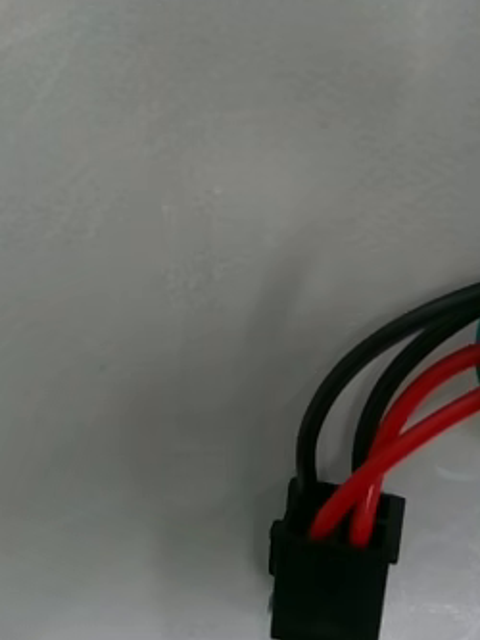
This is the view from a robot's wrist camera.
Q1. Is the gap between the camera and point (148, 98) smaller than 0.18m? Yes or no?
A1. Yes.

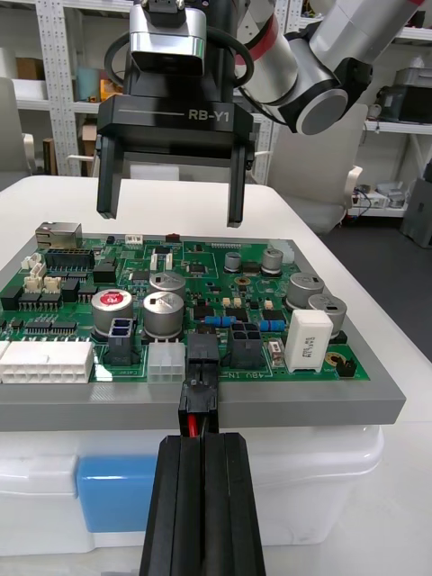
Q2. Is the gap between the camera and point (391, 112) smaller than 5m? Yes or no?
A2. Yes.

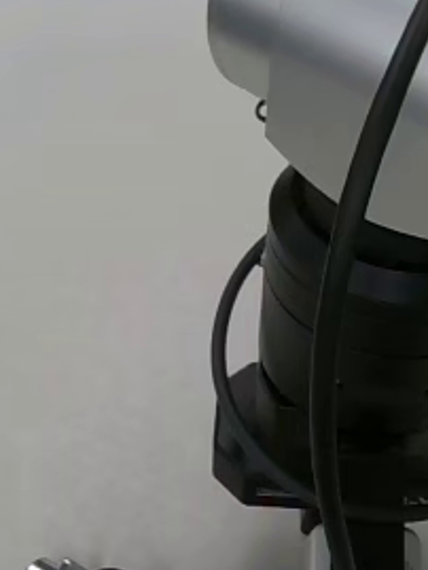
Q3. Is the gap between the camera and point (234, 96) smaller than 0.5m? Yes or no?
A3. No.

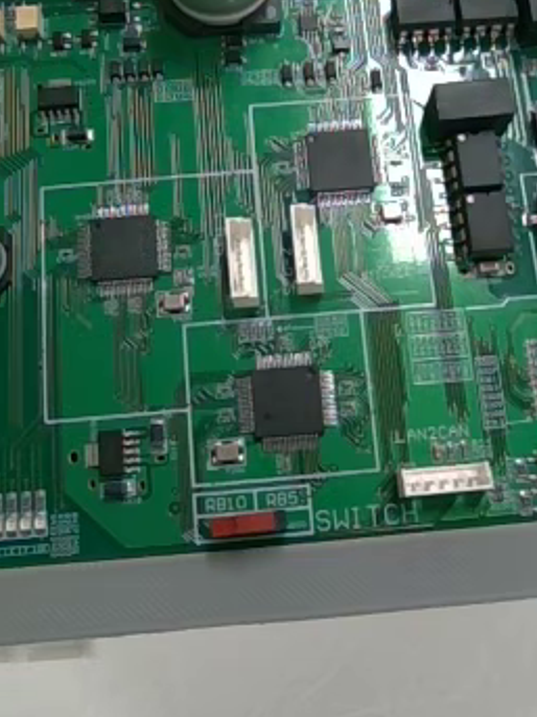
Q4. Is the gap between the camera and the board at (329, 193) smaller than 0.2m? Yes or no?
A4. Yes.

